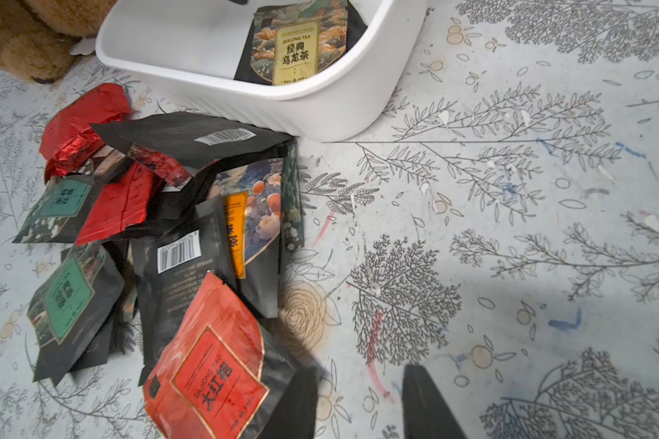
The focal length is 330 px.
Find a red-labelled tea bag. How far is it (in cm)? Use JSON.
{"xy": [69, 139], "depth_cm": 29.0}
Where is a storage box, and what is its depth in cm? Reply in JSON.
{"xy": [174, 33], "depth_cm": 30.0}
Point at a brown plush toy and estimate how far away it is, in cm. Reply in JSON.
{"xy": [11, 5], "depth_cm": 34.0}
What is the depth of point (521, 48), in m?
0.21
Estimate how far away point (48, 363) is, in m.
0.21
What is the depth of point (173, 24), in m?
0.30
